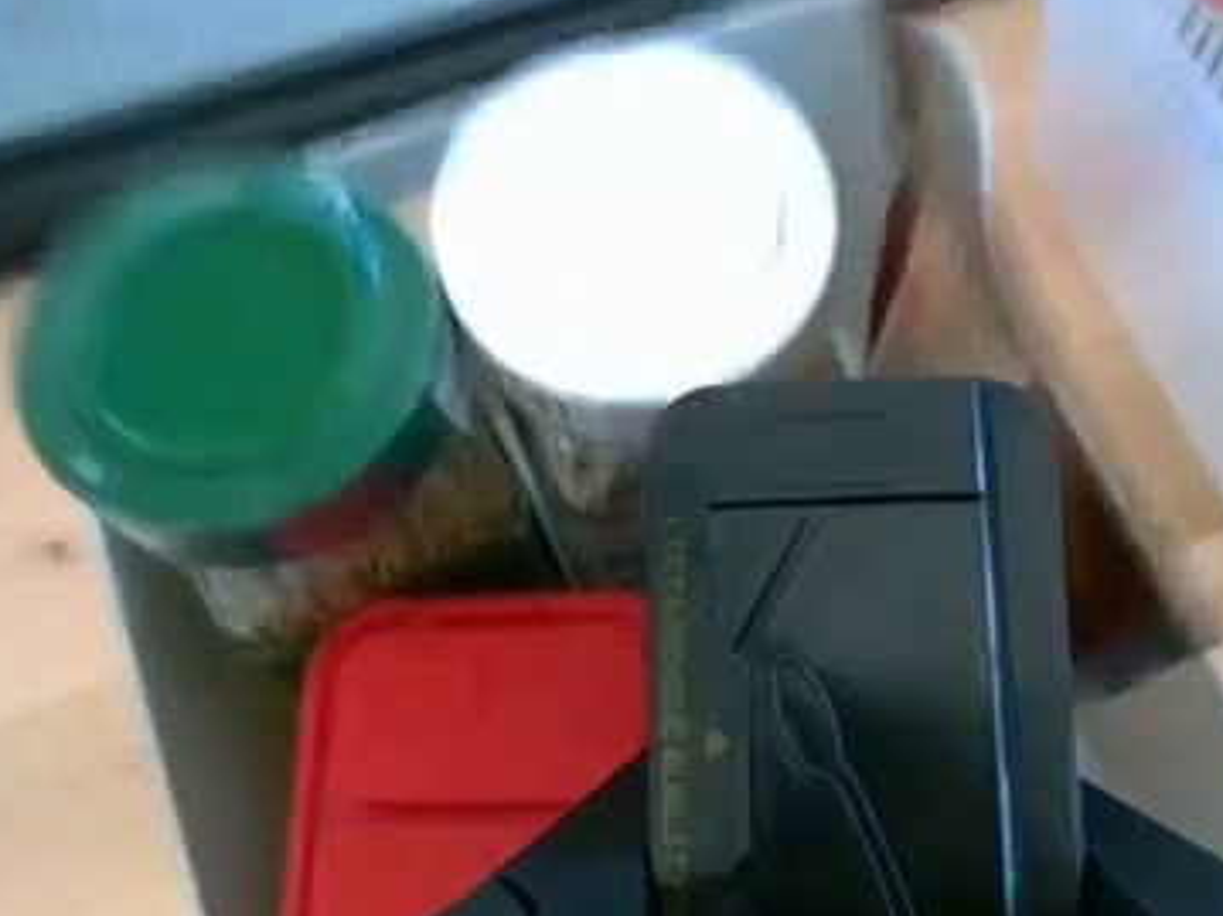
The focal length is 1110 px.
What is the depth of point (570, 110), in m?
0.123
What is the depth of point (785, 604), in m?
0.081
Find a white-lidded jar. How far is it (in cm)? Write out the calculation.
Pixel: (635, 182)
Edges: (492, 363), (835, 212)
Apparent size = sqrt((835 - 492)^2 + (363 - 212)^2) = 375 px
Physical size: about 4.0 cm
Distance from the camera = focal length * physical size / apparent size = 1110 * 4.0 / 375 = 11.8 cm
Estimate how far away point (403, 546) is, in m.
0.128
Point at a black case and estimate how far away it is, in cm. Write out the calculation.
Pixel: (863, 812)
Edges: (654, 786), (1073, 783)
Apparent size = sqrt((1073 - 654)^2 + (786 - 783)^2) = 419 px
Physical size: about 2.9 cm
Distance from the camera = focal length * physical size / apparent size = 1110 * 2.9 / 419 = 7.7 cm
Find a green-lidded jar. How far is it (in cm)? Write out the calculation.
Pixel: (240, 403)
Edges: (163, 181), (331, 620)
Apparent size = sqrt((331 - 163)^2 + (620 - 181)^2) = 470 px
Physical size: about 5.2 cm
Distance from the camera = focal length * physical size / apparent size = 1110 * 5.2 / 470 = 12.3 cm
